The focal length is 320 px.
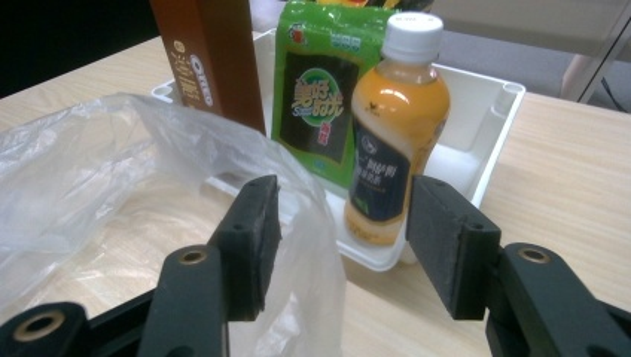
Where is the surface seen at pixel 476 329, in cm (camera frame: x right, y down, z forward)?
(11.2, 10.4, 22.1)

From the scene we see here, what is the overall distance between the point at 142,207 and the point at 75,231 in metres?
0.053

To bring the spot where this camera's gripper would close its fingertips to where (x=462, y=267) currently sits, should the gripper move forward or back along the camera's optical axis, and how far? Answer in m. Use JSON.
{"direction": "back", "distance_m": 0.040}

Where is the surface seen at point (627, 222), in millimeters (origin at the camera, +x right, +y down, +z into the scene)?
(275, 39, 284)

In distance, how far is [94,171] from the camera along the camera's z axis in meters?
0.261

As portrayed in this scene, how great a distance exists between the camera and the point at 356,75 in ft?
0.843

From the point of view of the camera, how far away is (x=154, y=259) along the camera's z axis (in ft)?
0.862

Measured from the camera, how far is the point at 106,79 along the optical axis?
0.496 m

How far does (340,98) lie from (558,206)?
0.227 meters

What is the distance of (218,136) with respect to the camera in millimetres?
184

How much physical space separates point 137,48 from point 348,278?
0.569 meters

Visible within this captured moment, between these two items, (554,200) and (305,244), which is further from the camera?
(554,200)

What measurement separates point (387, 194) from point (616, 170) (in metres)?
0.282

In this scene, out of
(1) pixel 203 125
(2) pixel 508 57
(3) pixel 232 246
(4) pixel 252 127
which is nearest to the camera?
(3) pixel 232 246

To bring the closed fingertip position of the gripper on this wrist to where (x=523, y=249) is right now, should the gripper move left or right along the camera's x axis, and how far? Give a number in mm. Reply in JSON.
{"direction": "right", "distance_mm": 35}

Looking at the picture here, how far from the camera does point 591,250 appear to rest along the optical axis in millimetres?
264

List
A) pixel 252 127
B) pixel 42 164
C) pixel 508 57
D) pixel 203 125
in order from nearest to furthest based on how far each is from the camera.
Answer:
1. pixel 203 125
2. pixel 42 164
3. pixel 252 127
4. pixel 508 57

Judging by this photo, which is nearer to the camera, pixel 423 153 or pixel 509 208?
pixel 423 153

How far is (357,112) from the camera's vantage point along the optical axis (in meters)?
0.196

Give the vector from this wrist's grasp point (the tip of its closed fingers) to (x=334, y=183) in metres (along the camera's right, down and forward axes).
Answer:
(0.009, -0.002, 0.196)

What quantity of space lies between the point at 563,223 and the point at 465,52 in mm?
2128

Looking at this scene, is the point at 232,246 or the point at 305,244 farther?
the point at 305,244

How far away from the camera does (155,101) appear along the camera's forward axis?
0.208 metres

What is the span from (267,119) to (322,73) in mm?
139

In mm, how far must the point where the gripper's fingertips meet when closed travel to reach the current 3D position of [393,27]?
106

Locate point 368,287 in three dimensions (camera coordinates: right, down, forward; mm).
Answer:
(40, 83, 244)

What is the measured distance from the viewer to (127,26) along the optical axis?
1.166 meters
